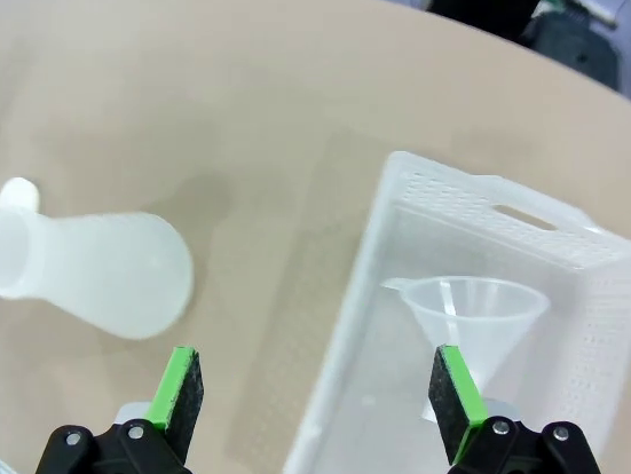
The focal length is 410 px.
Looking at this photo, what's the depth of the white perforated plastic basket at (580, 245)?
approx. 28.1 centimetres
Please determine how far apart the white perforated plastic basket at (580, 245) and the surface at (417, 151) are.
approx. 15.7 centimetres
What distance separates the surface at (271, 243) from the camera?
approx. 33.8 centimetres
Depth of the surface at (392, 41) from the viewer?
approx. 36.2 centimetres
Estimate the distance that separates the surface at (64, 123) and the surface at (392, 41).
approx. 34.1 centimetres
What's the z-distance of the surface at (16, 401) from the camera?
approx. 33.2 centimetres
